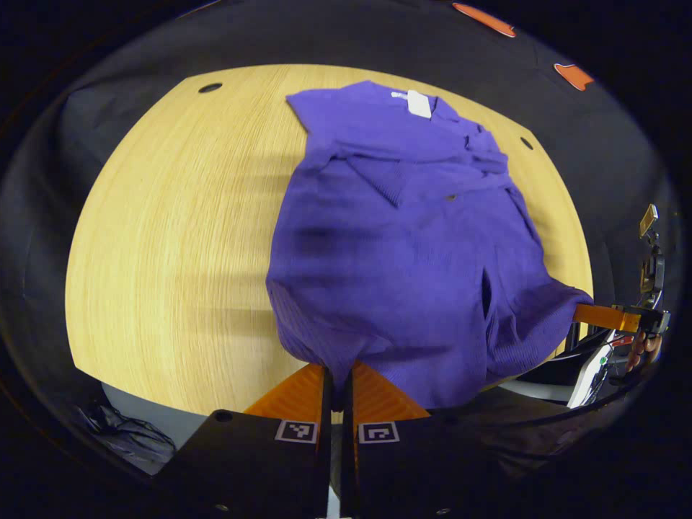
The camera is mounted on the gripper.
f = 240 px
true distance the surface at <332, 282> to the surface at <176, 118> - 284 mm
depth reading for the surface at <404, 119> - 233 mm
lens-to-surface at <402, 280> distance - 196 mm
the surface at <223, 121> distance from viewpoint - 196 mm
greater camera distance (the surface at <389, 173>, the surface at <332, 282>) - the surface at <389, 173>
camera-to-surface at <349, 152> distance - 217 mm
